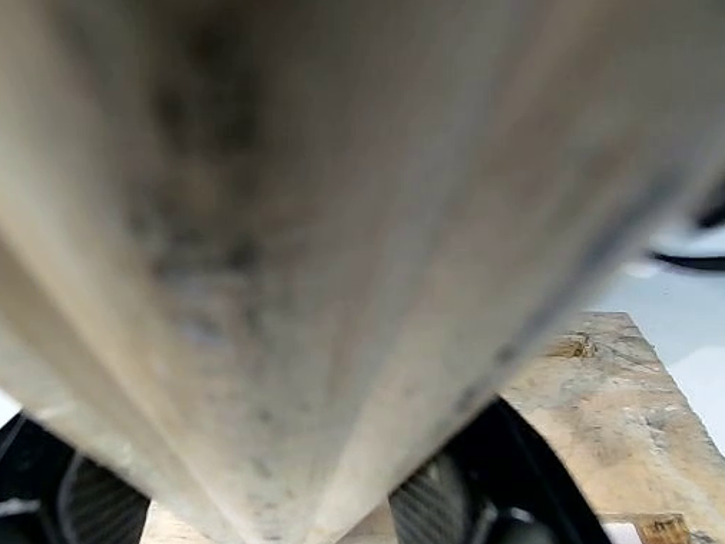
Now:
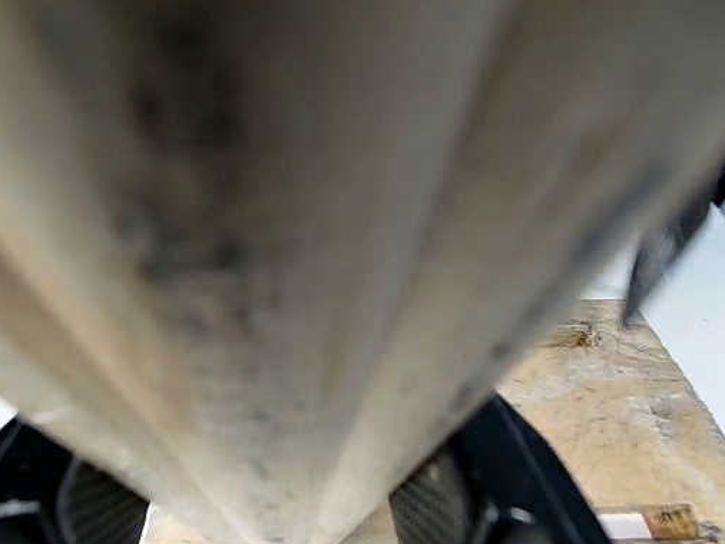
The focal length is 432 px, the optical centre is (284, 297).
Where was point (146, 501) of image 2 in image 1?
on the gripper
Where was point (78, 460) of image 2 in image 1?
on the gripper
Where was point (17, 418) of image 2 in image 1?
on the gripper
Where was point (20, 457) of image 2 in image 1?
on the gripper
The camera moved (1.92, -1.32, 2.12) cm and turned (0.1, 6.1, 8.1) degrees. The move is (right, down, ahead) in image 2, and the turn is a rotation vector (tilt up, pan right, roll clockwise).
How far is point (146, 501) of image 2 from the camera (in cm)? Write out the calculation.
In image 1: it moves with the camera, so can't triangulate
Estimated depth ≈ 7.5 cm
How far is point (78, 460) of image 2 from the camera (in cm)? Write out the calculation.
In image 1: it moves with the camera, so can't triangulate
Estimated depth ≈ 6.0 cm
